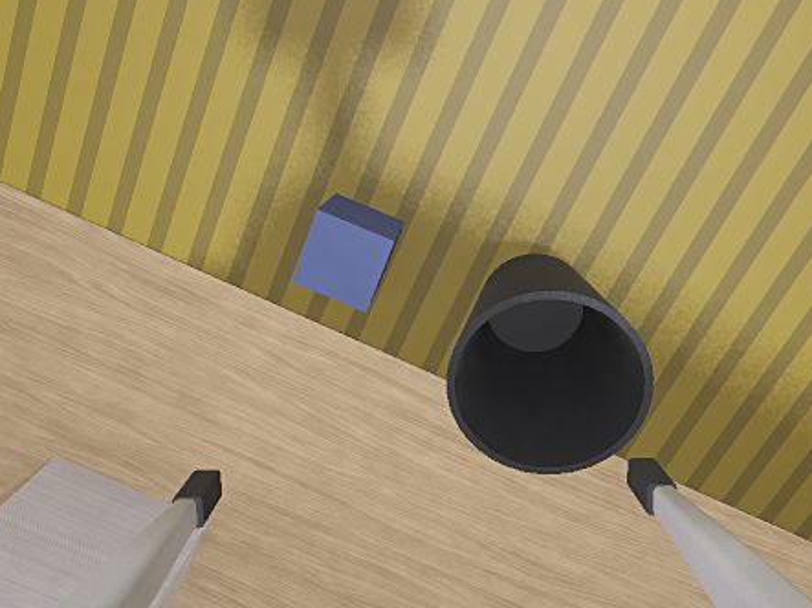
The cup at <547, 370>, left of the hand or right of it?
Right.
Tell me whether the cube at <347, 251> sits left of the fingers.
Yes.
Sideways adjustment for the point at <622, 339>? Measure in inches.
2.9 in right.
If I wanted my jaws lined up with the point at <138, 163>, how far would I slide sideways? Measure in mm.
131 mm left.
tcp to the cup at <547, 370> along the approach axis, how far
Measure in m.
About 0.126 m.
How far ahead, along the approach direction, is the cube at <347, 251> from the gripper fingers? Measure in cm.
About 11.2 cm.
